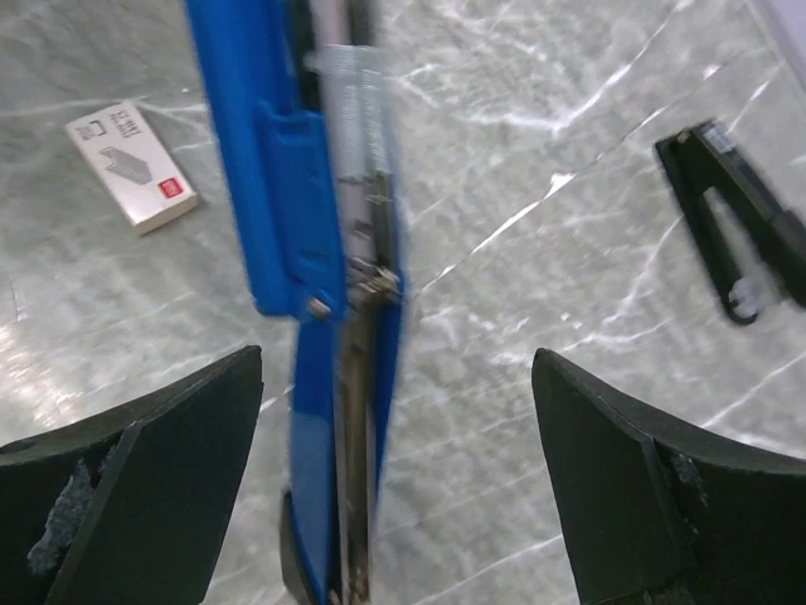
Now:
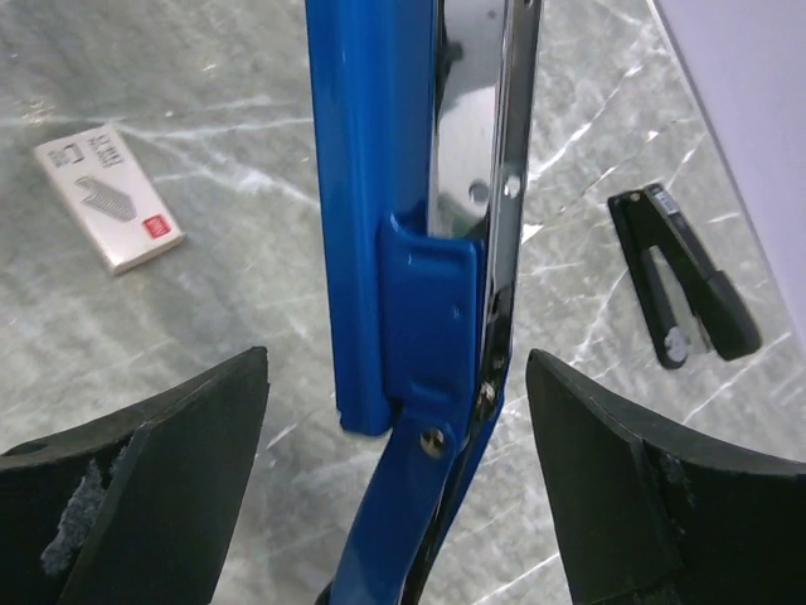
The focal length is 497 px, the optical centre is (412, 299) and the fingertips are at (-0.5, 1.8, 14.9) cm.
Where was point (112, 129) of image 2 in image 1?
[131, 104]
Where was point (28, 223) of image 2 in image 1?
[68, 193]
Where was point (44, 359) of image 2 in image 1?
[84, 309]
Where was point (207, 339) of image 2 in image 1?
[225, 291]
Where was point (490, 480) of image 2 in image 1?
[520, 435]
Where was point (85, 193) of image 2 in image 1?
[107, 161]
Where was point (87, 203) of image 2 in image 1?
[110, 170]
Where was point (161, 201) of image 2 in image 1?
[175, 165]
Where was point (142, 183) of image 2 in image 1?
[158, 150]
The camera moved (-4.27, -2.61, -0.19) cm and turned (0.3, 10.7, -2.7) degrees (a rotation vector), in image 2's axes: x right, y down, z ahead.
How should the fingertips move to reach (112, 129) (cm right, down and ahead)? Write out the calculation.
In image 1: (131, 104)
Lens distortion: small
With the camera's turn undone = (131, 104) rotated by (-0.3, -10.7, 2.7) degrees = (5, 63)
Disparity in x = 5 - 112 = -107 px
Pixels from centre = 5 - 412 = -407 px
Depth = (focal length * move right - pixels from centre * move ahead) / disparity = (497 * (-4.27) - (-407) * (-0.19)) / (-107) = (-2122.19 - 77.33) / (-107) = -2199.52 / (-107) = 20.6 cm
Right of the camera ≈ -12.6 cm
Down from the camera ≈ -7.2 cm
Offset = (right, down, depth) - fingertips = (-12.6, -7.2, 20.6) - (-0.5, 1.8, 14.9) = (-12.1, -9.0, 5.7) cm
If I closed now, would that point be between the fingertips? no
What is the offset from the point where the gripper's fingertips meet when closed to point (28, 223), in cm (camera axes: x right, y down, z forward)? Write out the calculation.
In image 1: (68, 193)
Lens distortion: small
With the camera's turn undone = (68, 193) rotated by (-0.3, -10.7, 2.7) degrees = (-84, 157)
Disparity in x = -84 - 28 = -112 px
Pixels from centre = -84 - 412 = -496 px
Depth = (focal length * move right - pixels from centre * move ahead) / disparity = (497 * (-4.27) - (-496) * (-0.19)) / (-112) = (-2122.19 - 94.24) / (-112) = -2216.43 / (-112) = 19.8 cm
Right of the camera ≈ -15.5 cm
Down from the camera ≈ -3.1 cm
Offset = (right, down, depth) - fingertips = (-15.5, -3.1, 19.8) - (-0.5, 1.8, 14.9) = (-15.0, -4.9, 4.9) cm
If I closed now, would that point be between the fingertips? no
